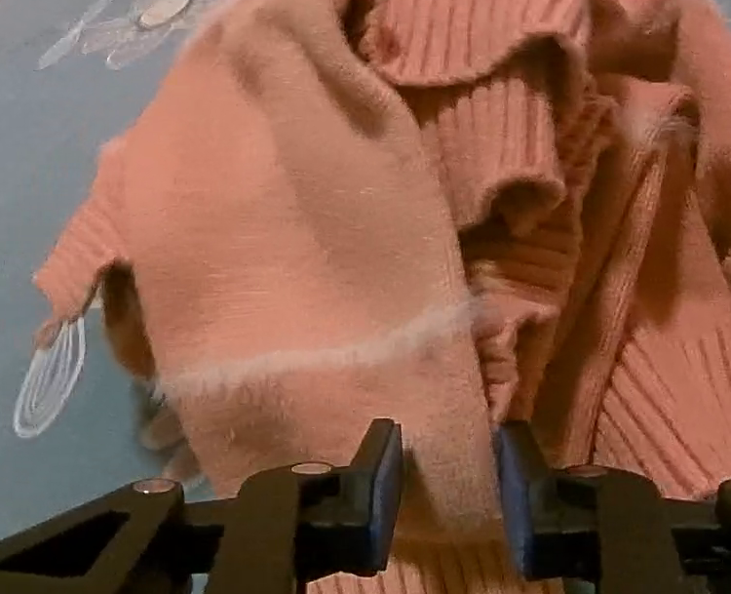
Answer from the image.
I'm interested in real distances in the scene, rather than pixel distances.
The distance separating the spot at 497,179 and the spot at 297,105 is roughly 75 millimeters.
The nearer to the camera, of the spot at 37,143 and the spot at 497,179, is the spot at 497,179.
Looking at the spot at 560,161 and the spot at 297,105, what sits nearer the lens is the spot at 560,161.
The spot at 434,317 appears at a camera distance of 174 millimeters.
